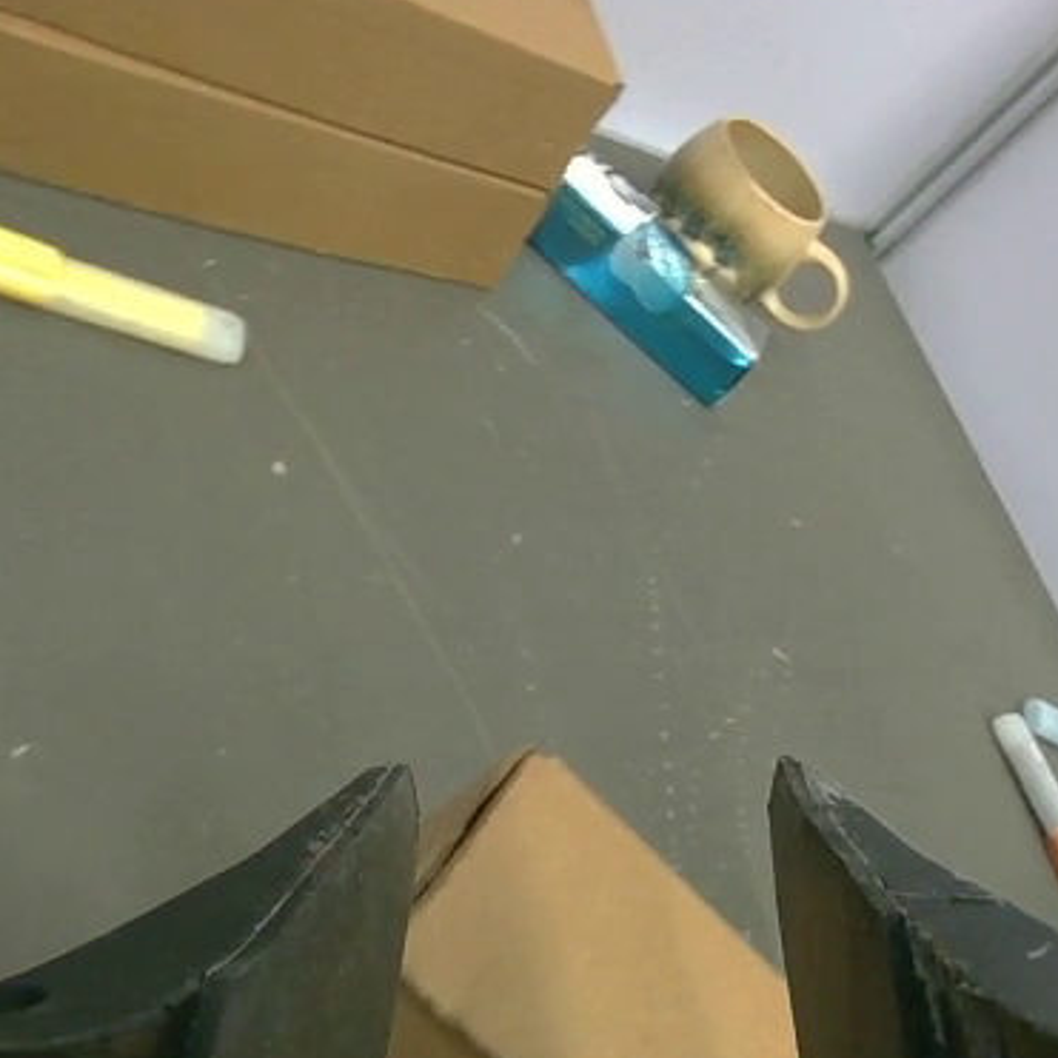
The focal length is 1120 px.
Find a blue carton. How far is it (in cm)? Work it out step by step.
Position in the image: (603, 232)
Opposite edges: (611, 318), (680, 245)
Size in the image = sqrt((680 - 611)^2 + (318 - 245)^2) = 100 px
Real size: about 5.6 cm
Depth = focal length * real size / size in the image = 1120 * 5.6 / 100 = 62.7 cm
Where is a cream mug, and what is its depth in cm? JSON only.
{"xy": [734, 189], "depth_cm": 63.5}
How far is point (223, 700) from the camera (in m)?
0.387
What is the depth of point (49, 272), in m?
0.412
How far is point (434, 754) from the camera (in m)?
0.429
